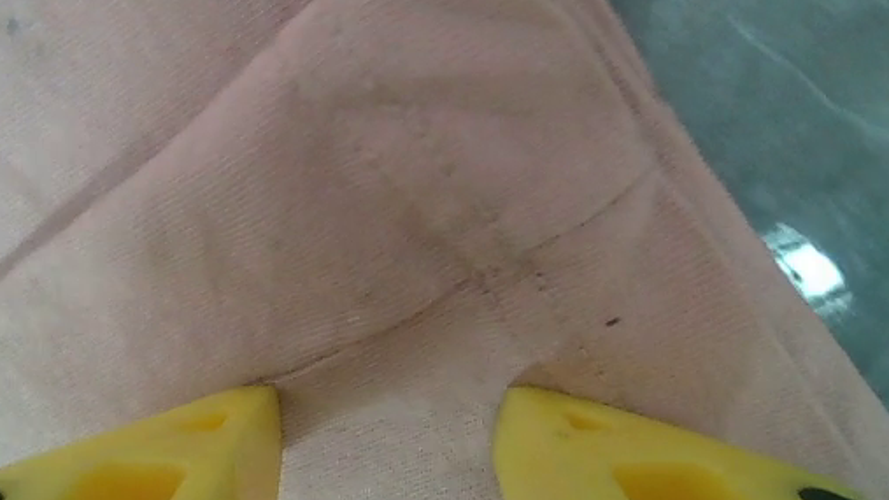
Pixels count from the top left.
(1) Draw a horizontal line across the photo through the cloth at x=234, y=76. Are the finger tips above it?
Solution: No
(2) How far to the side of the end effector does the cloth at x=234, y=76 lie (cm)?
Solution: Left: 2.0 cm
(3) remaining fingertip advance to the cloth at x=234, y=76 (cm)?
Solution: About 1.1 cm
